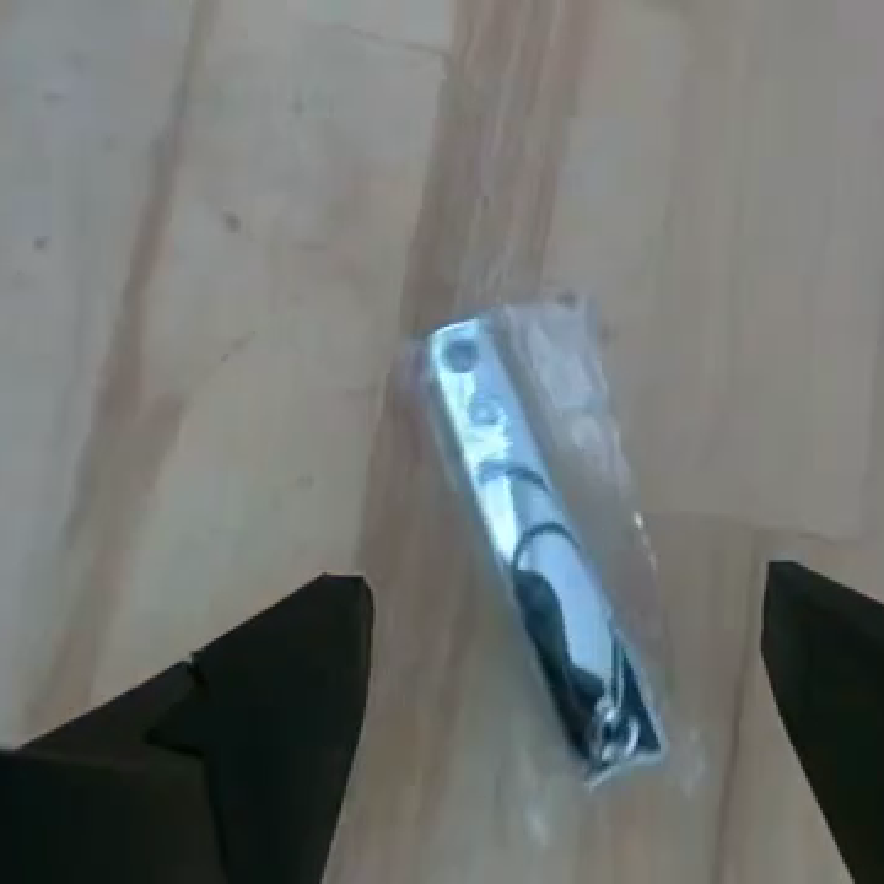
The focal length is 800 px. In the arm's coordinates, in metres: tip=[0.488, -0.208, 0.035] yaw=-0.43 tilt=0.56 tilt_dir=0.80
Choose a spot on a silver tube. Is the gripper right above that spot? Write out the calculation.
Silver tube: pixel (541, 573)
Where the gripper would land: (527, 588)
Gap right in the picture ≈ 0.002 m
Gap up in the picture ≈ 0.002 m
Picture right, in the arm's axes = (cos(yaw), sin(yaw)) = (cos(-0.43), sin(-0.43)) = (0.909, -0.417)
Picture up, in the arm's axes = (-sin(yaw), cos(yaw)) = (0.417, 0.909)
Move = gap right × picture right + gap up × picture up = 0.002 × (0.909, -0.417) + 0.002 × (0.417, 0.909) = (0.003, 0.001) m
New position = tip + move = (0.488, -0.208) + (0.003, 0.001) = (0.491, -0.207) m
Length of the move = √(0.003² + 0.001²) = 0.003 m
Lined up (within 0.02 m)? 0.003 < 0.02, so yes
